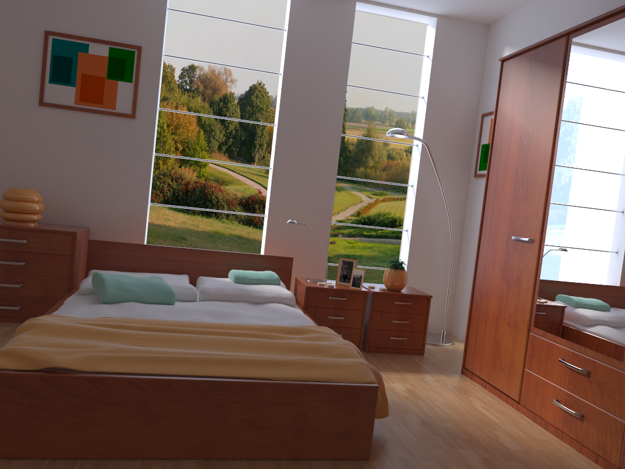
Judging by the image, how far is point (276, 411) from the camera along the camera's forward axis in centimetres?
201

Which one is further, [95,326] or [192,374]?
[95,326]

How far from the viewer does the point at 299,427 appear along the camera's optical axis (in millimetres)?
2038

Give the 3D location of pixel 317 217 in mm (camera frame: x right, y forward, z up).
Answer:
(36, 4271, 132)

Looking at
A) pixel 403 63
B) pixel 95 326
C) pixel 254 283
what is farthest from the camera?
pixel 403 63

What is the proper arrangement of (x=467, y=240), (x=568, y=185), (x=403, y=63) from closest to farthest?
(x=568, y=185)
(x=467, y=240)
(x=403, y=63)

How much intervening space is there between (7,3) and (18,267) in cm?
181

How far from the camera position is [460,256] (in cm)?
456

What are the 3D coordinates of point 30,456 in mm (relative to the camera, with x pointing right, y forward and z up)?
(-958, 1837, -753)

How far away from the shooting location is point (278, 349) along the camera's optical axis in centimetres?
233

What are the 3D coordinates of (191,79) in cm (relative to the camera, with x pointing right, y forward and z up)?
(-133, 597, 171)

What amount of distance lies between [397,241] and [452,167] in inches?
76.0

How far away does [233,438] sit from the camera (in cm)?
199

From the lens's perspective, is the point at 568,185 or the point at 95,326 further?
the point at 568,185

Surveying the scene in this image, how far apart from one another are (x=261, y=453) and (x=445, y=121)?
325 centimetres

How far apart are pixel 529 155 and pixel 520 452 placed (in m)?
1.55

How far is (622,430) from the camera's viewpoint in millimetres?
2203

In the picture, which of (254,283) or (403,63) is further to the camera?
(403,63)

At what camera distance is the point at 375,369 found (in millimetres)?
2300

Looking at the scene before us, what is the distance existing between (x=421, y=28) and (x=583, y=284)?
4495mm

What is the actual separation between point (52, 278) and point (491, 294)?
9.07ft

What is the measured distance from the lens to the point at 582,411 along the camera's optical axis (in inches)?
95.4

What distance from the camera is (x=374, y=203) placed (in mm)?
6296
